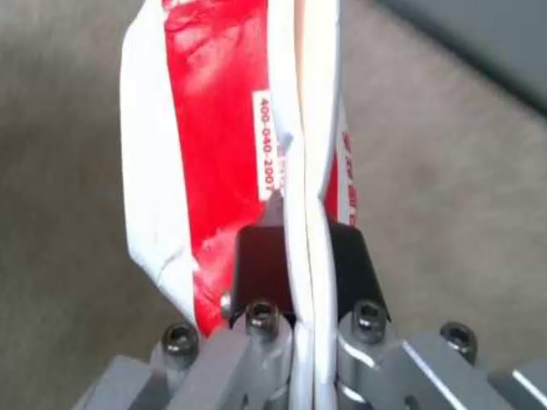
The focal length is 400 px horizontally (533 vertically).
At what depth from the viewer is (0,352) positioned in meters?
0.274

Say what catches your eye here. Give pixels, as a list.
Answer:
- cup [230,120]

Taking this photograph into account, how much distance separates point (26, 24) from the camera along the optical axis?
0.429 meters

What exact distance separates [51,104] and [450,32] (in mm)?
460

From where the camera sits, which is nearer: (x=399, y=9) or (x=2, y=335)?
(x=2, y=335)

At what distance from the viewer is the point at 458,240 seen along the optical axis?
391 mm

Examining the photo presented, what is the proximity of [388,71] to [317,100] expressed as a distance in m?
0.389

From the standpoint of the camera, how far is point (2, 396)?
0.857 feet

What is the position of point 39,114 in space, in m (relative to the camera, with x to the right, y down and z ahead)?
(-0.226, -0.066, 0.377)

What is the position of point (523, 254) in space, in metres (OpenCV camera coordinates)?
(0.241, 0.036, 0.397)

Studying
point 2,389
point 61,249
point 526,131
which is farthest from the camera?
point 526,131

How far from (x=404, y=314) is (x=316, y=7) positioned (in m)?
0.256

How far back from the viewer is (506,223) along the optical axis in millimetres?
411

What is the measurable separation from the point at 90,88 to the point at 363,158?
0.286 m

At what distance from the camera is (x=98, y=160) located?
367 millimetres

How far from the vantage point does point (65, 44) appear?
42.5 cm

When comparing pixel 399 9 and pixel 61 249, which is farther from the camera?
pixel 399 9

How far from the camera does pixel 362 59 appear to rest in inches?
19.61
